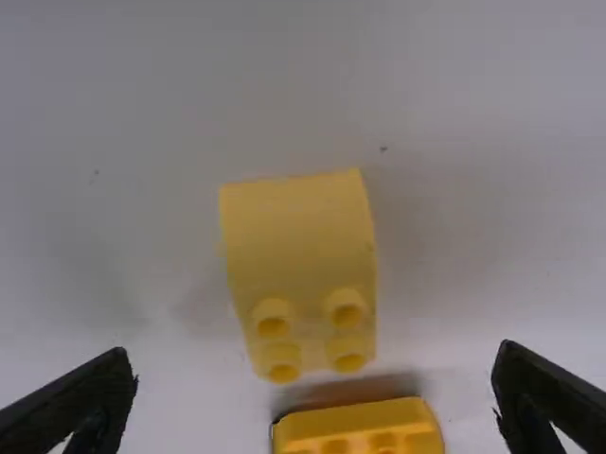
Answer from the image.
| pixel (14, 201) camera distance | 0.083 metres |
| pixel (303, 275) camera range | 0.079 metres |
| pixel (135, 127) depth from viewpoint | 0.076 metres |
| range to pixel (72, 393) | 0.071 metres |
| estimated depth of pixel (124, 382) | 0.090 metres |
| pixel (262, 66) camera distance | 0.072 metres |
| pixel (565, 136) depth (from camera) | 0.088 metres |
